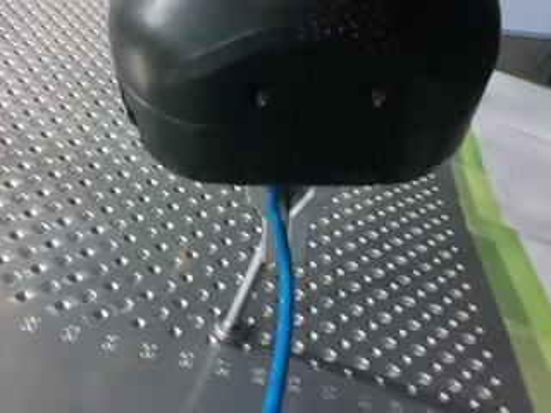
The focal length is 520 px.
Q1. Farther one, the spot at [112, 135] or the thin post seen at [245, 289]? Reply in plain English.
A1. My answer is the spot at [112, 135].

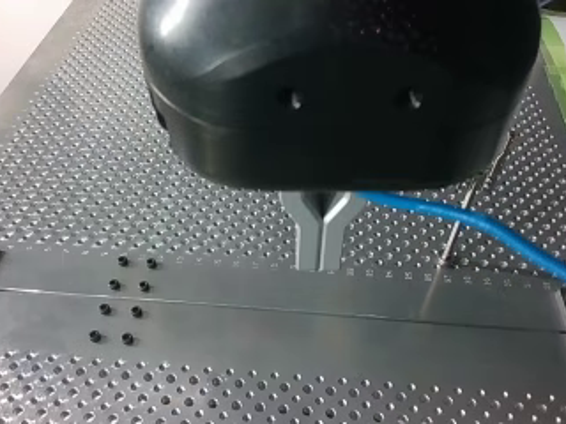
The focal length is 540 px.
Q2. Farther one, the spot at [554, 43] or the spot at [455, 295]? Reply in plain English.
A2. My answer is the spot at [554, 43].

